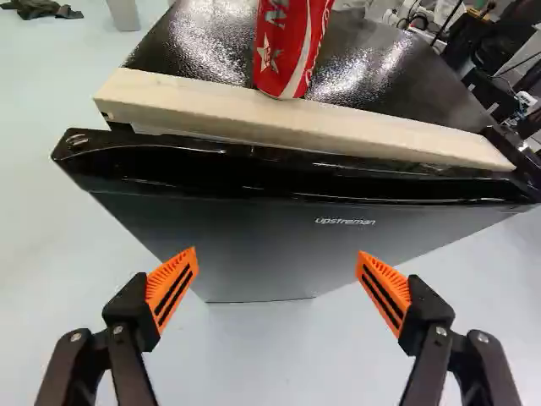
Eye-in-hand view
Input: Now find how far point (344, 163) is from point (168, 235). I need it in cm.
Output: 22 centimetres
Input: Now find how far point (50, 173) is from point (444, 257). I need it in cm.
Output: 211 centimetres
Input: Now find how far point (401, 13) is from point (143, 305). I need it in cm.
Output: 259 centimetres
